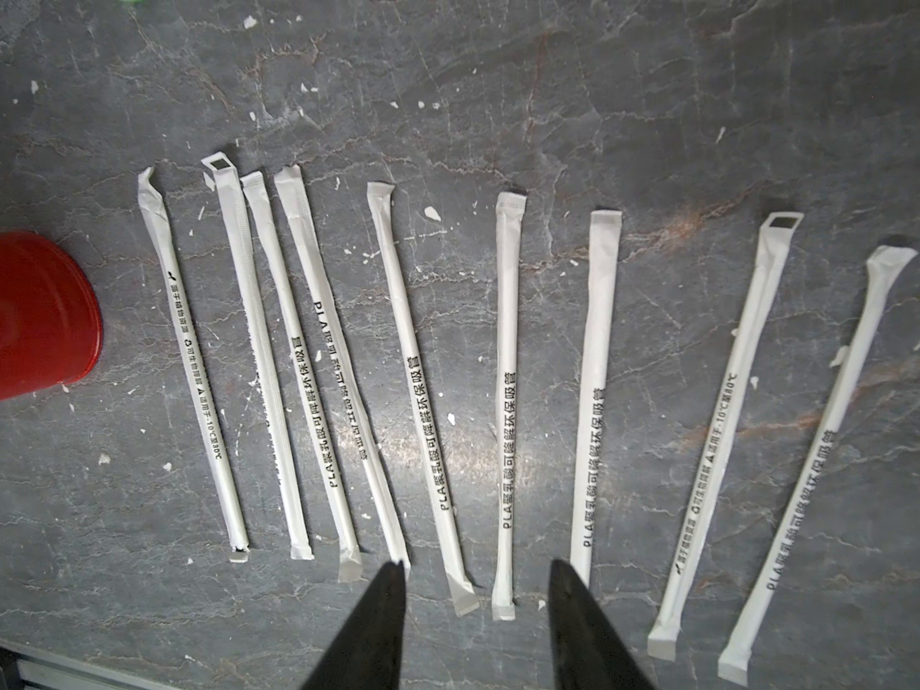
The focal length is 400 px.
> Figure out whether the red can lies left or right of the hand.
Confirmed: left.
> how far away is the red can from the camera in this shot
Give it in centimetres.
The depth is 21.2 centimeters.
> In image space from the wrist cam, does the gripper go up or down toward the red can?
Up, in the camera frame.
